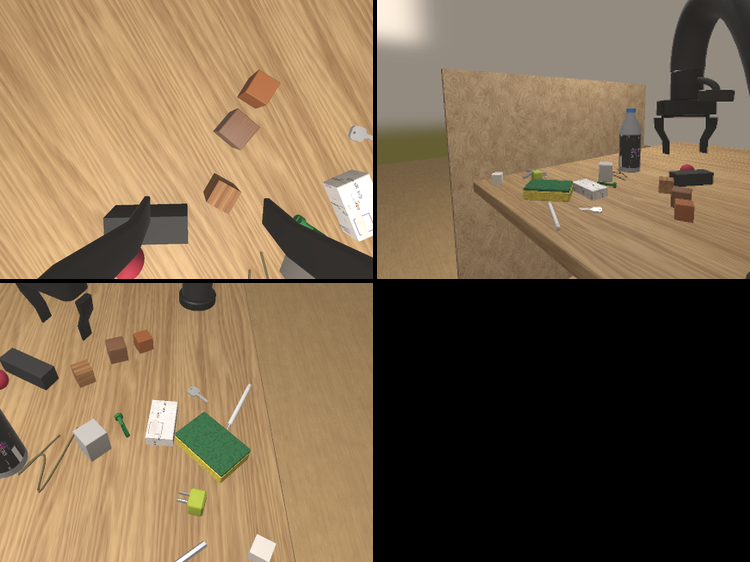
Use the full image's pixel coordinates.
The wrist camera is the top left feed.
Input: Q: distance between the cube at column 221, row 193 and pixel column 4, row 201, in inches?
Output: Approximately 12.4 in.
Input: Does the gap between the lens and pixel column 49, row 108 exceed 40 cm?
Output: nope
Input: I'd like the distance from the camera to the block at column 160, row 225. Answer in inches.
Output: The depth is 7.5 in.
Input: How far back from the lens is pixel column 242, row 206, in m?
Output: The depth is 0.223 m.
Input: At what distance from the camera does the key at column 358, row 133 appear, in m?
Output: Somewhere near 0.215 m.
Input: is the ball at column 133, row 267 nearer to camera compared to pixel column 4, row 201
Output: yep
